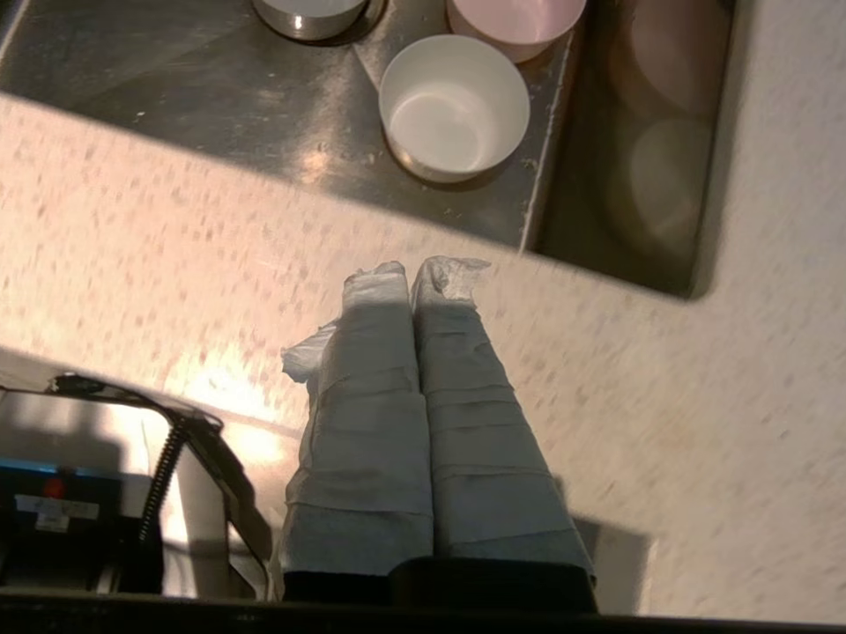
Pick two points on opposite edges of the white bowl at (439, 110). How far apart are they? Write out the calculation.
Real span ≈ 12.5 cm
Edges: (382, 126), (527, 87)
Span in the image = √((527 − 382)² + (126 − 87)²) = 150 px
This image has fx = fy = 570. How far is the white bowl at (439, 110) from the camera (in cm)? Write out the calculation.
Distance from the camera = focal length × real span / span in the image = 570 × 12.5 / 150 = 47.5 cm
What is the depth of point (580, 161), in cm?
46.5
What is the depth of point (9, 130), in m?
0.230
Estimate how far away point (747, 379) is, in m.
0.236
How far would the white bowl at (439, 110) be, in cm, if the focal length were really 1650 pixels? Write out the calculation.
Distance from the camera = focal length × real span / span in the image = 1650 × 12.5 / 150 = 137.5 cm
